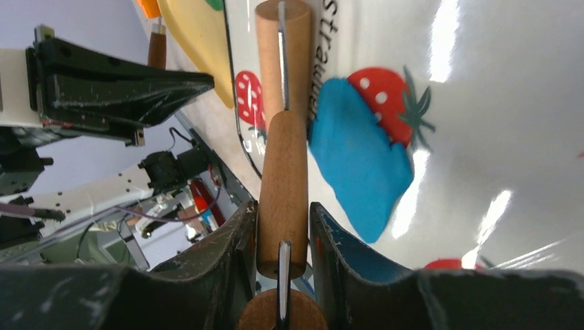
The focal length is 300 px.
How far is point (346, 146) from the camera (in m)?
0.190
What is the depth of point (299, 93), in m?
0.184
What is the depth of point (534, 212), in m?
0.110
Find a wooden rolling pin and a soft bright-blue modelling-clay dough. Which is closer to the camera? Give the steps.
Wooden rolling pin: pixel (299, 22), depth ≈ 15.4 cm
Soft bright-blue modelling-clay dough: pixel (363, 163), depth ≈ 18.3 cm
Depths: 15.4 < 18.3
Closer: wooden rolling pin
